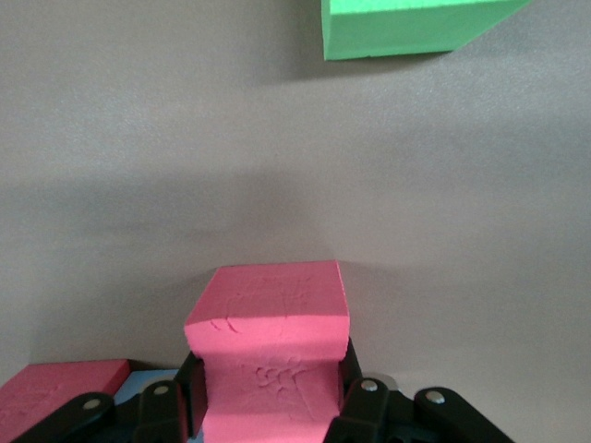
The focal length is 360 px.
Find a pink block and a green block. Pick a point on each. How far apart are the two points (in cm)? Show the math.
Pink block: at (268, 325), depth: about 12.6 cm
Green block: at (360, 28), depth: about 11.8 cm
Offset across the image: about 10.6 cm
Depth offset = 12.6 - 11.8 = 0.8 cm
Straight-line distance = sqrt(offset across the image^2 + depth offset^2) = sqrt(10.6^2 + 0.8^2) = 10.6 cm
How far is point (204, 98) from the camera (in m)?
0.17
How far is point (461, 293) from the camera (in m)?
0.19
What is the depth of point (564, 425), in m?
0.20
